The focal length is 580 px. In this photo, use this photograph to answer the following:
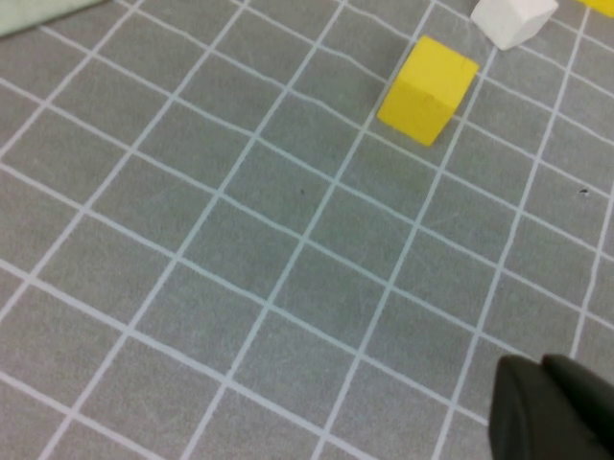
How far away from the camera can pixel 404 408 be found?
0.269m

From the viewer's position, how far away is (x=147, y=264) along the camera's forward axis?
10.65 inches

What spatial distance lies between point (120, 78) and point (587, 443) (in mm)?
287

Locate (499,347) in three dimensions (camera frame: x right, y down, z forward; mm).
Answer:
(97, 52, 292)

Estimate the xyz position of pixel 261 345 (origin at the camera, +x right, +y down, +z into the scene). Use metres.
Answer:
(-0.020, 0.047, 0.267)

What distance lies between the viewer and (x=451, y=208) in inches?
12.58

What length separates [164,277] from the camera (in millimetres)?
270

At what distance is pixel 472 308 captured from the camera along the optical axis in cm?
29.8

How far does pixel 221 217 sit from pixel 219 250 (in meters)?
0.018

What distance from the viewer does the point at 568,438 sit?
8.5 cm

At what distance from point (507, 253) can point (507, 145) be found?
71 mm

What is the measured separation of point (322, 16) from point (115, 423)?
10.12 inches

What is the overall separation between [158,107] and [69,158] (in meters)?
0.053

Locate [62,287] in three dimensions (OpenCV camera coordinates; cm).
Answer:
(-10.7, 1.9, 25.8)

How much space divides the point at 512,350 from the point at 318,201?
0.123 metres

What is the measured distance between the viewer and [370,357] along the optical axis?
10.85 inches

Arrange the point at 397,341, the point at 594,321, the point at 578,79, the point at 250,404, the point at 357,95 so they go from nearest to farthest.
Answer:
1. the point at 250,404
2. the point at 397,341
3. the point at 594,321
4. the point at 357,95
5. the point at 578,79

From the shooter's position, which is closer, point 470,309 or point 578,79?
point 470,309

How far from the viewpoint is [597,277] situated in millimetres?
322

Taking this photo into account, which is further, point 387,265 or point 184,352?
point 387,265

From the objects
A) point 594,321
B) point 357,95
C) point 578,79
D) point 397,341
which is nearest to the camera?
point 397,341

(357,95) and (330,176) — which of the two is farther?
(357,95)

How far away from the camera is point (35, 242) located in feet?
0.865
